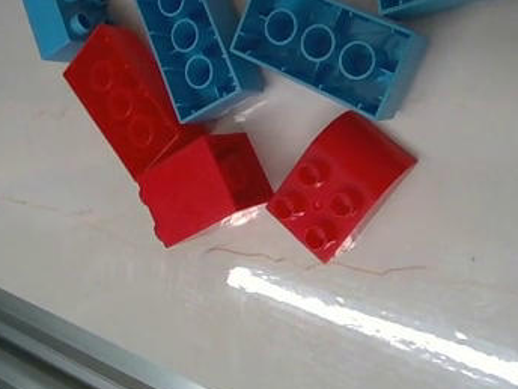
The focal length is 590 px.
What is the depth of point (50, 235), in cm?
31.2
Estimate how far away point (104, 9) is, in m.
0.28
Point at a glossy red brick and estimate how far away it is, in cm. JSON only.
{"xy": [351, 165], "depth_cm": 20.7}
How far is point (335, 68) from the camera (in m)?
0.21
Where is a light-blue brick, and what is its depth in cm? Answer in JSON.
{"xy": [187, 12], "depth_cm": 23.6}
